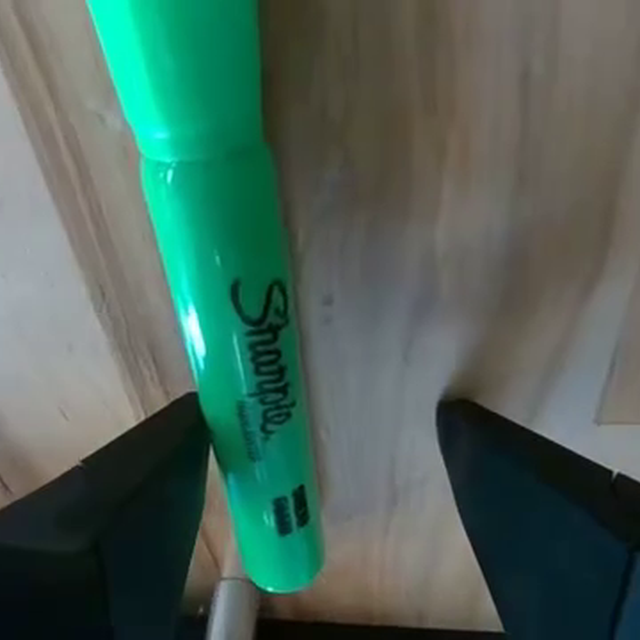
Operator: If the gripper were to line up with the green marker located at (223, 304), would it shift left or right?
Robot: Left.
